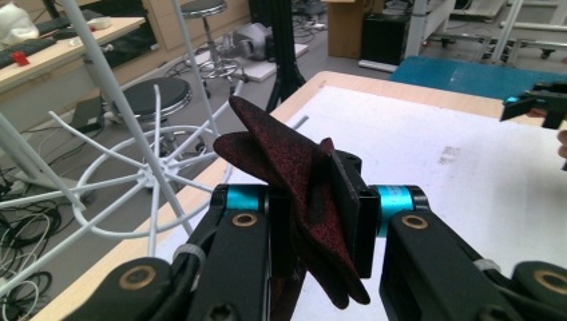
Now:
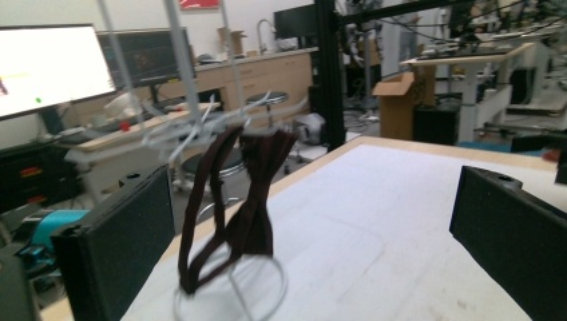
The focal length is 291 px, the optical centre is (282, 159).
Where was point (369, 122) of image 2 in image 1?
[315, 30]
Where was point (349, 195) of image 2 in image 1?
hidden
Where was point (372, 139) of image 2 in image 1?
[334, 76]
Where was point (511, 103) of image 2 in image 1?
[454, 8]
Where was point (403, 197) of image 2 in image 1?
[381, 163]
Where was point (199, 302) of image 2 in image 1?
out of view
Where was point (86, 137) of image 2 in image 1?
out of view
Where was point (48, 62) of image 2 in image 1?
out of view
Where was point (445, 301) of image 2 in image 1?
hidden
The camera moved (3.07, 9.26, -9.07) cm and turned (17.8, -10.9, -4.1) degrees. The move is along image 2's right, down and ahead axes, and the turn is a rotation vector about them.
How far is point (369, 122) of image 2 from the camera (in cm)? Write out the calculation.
In image 1: (315, 30)
Lens distortion: small
With the camera's turn undone = (315, 30) rotated by (-17.8, 10.9, 4.1) degrees = (374, 129)
Disparity in y = 129 − 122 = 7 px, too small to triangulate
Depth by eye ≈ 330.4 cm
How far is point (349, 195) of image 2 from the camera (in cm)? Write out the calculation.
In image 1: hidden, so can't triangulate
Depth by eye ≈ 52.4 cm
